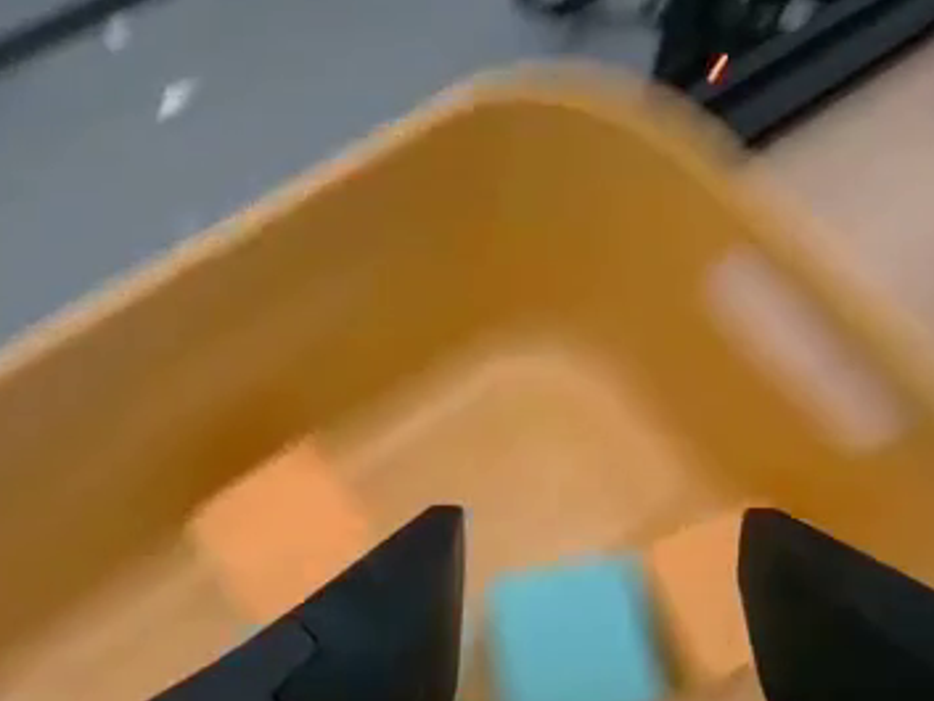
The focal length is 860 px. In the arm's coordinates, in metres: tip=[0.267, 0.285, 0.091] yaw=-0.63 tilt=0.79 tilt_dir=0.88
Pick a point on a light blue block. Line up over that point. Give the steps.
Light blue block: at (575, 641)
Spot straight below the gripper: (554, 649)
Gap right in the picture ≈ 0.004 m
Gap up in the picture ≈ 0.002 m
Picture right, in the arm's axes = (cos(yaw), sin(yaw)) = (cos(-0.63), sin(-0.63)) = (0.808, -0.589)
Picture up, in the arm's axes = (-sin(yaw), cos(yaw)) = (0.589, 0.808)
Move = gap right * picture right + gap up * picture up = 0.004 * (0.808, -0.589) + 0.002 * (0.589, 0.808) = (0.004, -0.001) m
Target = tip + move = (0.267, 0.285) + (0.004, -0.001) = (0.271, 0.284) m
Distance to move = sqrt(0.004^2 + (-0.001)^2) = 0.004 m
Already lined up (within 0.02 m)? 0.004 < 0.02, so yes
